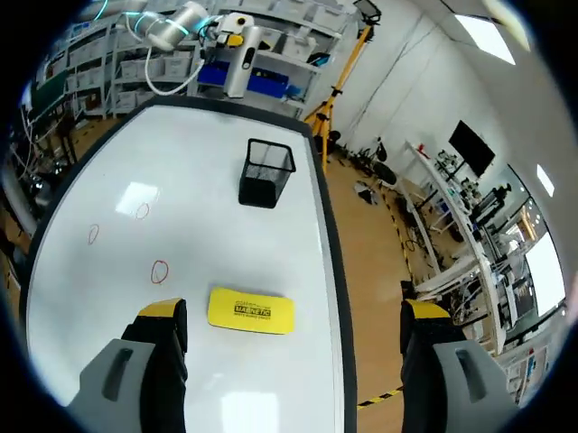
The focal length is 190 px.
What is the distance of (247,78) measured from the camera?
1.103 feet

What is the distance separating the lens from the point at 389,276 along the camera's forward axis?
1.461 metres

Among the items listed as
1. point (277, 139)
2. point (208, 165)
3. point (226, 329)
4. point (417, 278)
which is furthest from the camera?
point (417, 278)

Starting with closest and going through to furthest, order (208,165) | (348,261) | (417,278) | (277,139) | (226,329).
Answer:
(226,329)
(208,165)
(277,139)
(348,261)
(417,278)

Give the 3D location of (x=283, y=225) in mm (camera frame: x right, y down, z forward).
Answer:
(-19, 9, 340)

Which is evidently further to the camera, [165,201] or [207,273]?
[165,201]

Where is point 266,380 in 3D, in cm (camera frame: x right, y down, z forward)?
(-3.5, 20.5, 18.0)

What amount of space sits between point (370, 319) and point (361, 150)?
89.35 inches

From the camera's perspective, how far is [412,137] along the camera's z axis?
7.574ft

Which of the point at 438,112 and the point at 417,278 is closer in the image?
the point at 417,278

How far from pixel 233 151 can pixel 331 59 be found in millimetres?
1591

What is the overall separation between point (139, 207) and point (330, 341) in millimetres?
380

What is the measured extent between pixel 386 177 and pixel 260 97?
1597mm

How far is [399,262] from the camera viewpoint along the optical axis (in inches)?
63.56

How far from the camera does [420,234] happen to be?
6.887 ft

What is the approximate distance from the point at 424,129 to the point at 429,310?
3204 mm

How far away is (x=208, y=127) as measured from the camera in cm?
44.8

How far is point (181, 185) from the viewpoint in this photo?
30.9 cm

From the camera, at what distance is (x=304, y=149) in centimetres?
54.3

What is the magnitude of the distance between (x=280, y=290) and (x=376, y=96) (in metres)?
2.561

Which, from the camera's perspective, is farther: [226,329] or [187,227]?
[187,227]

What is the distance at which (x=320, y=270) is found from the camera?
0.313m

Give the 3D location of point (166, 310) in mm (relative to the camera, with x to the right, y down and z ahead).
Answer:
(-61, 43, 69)
